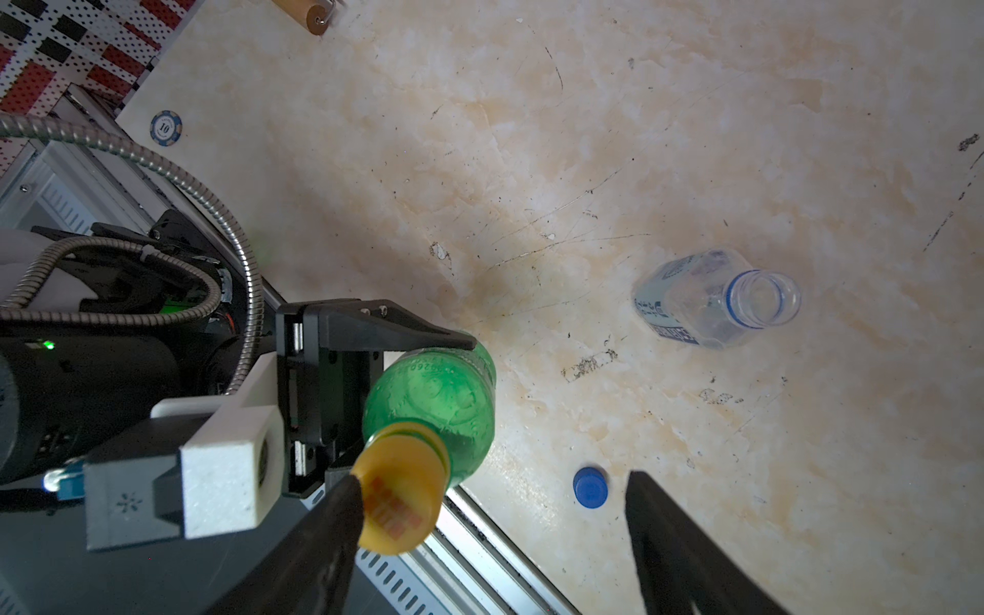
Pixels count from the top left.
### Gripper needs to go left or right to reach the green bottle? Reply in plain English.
That's left.

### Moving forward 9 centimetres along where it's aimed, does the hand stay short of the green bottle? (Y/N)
N.

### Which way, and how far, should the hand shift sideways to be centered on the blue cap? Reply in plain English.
Best guess: 9.0 centimetres to the right.

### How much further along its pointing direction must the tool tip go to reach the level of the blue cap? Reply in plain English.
16.2 centimetres.

